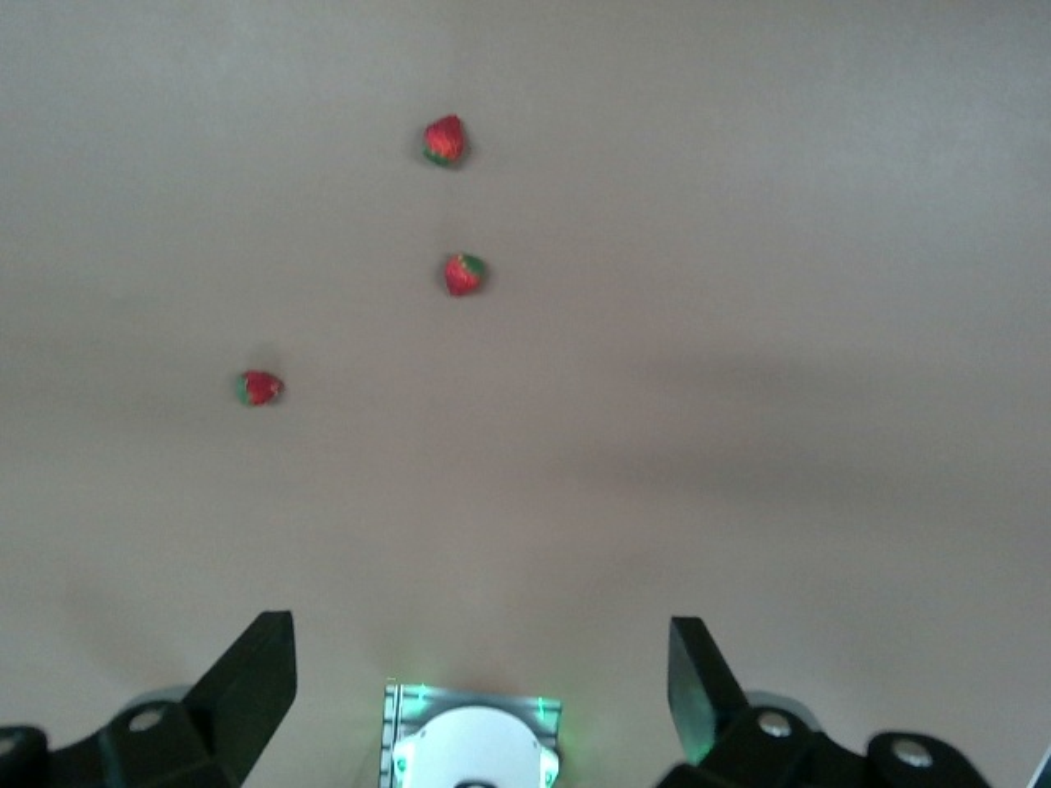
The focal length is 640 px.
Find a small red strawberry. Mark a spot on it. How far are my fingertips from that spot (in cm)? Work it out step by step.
Where the fingertips would meet: pixel (487, 627), depth ≈ 16.4 cm
Small red strawberry: pixel (444, 138), depth ≈ 48.3 cm
Forward = object depth - fingertip depth = 48.3 - 16.4 = 31.9 cm
Right of the fingertips ≈ -5.4 cm
Down from the fingertips ≈ -25.6 cm
Total distance = √(forward² + right² + down²) = √(31.9² + (-5.4)² + (-25.6)²) = 41.3 cm
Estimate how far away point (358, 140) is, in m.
0.51
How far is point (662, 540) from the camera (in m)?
0.64
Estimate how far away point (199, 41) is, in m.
0.48
